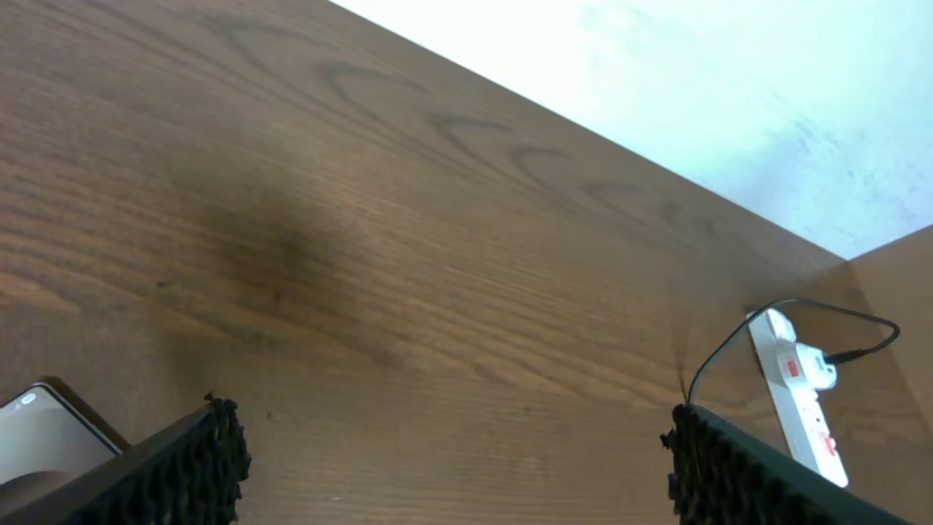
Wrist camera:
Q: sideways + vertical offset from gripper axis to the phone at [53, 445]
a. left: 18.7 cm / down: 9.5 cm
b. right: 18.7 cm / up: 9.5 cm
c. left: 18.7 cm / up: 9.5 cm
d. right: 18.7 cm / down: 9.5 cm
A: a
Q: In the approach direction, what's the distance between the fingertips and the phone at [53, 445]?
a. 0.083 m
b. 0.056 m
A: a
